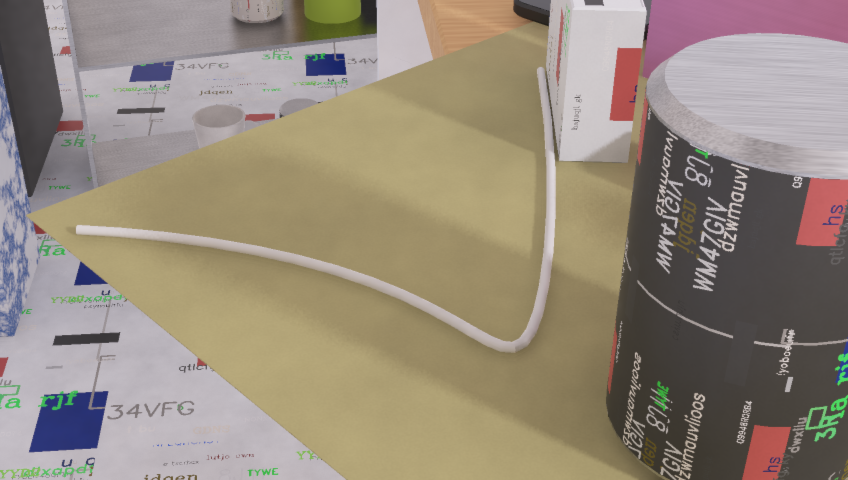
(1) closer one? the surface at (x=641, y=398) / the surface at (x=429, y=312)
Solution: The surface at (x=641, y=398)
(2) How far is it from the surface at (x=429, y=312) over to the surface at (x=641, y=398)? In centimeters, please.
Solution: 9.3cm
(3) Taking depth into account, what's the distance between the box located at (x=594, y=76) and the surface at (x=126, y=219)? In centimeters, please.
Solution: 19.0cm
